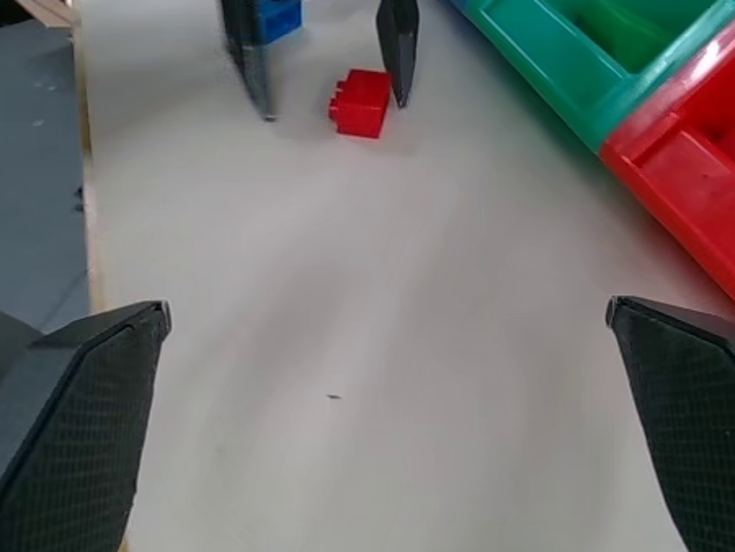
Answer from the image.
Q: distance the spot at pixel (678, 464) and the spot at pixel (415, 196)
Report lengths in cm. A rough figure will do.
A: 18 centimetres
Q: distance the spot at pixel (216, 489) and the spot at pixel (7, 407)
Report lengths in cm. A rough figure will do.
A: 11 centimetres
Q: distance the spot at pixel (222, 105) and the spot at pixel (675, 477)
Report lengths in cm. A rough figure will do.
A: 26 centimetres
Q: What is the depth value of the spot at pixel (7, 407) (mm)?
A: 65 millimetres
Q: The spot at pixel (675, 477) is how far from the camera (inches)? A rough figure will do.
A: 3 inches
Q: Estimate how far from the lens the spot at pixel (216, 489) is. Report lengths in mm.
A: 167 millimetres
